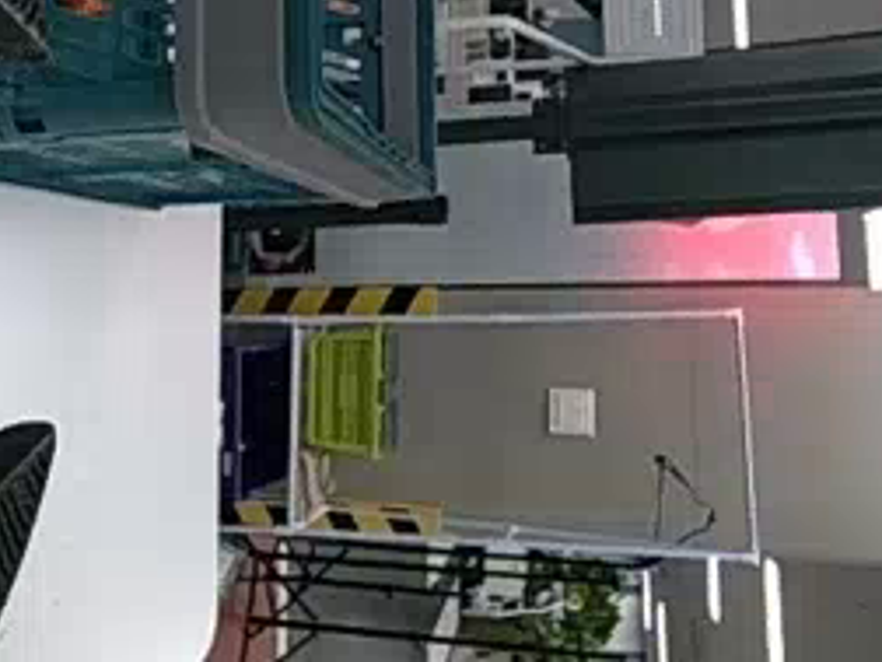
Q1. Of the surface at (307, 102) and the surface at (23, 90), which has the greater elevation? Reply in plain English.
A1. The surface at (307, 102) is higher.

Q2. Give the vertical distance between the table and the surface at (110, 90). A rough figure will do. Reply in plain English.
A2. It's 148 millimeters up.

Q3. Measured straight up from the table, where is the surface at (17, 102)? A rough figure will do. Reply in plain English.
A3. Its height is 103 millimeters.

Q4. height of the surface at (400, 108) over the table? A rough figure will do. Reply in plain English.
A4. Its height is 214 millimeters.

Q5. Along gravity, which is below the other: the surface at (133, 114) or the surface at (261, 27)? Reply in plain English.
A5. It's the surface at (133, 114).

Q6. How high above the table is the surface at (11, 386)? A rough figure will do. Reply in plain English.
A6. Its height is 0 millimeters.

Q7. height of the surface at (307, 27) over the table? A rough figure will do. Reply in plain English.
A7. Its height is 235 millimeters.

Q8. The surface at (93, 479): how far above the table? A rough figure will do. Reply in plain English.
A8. Its height is 0 millimeters.

